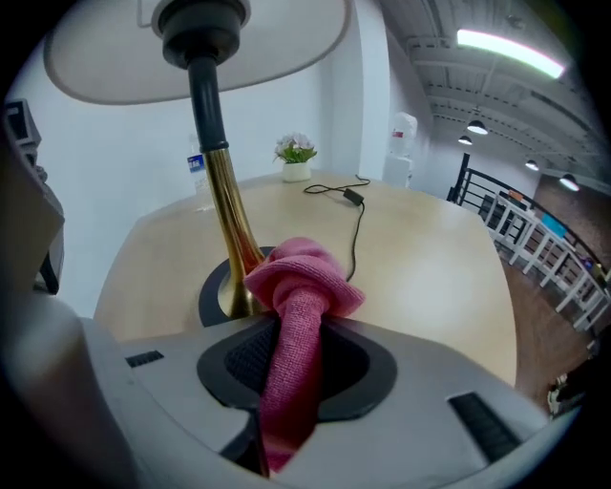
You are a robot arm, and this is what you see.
Between the pink cloth at pixel [304, 282] and the spot at pixel [216, 319], which is further from where the shot was taken?
=> The spot at pixel [216, 319].
The lamp at pixel [224, 201] — depth? Answer in centimeters.
=> 8.6 cm.
Give the depth of the spot at pixel [428, 273] relative to the camera. Answer in centimeters.
=> 17.2 cm.
Depth estimate for the spot at pixel [409, 259], please. Answer in centimeters.
=> 20.0 cm.
What's the distance to the spot at pixel [399, 164] from the camera position? Answer in centimeters.
=> 125.7 cm.
Depth to the spot at pixel [406, 155], please. Answer in centimeters.
=> 122.3 cm.
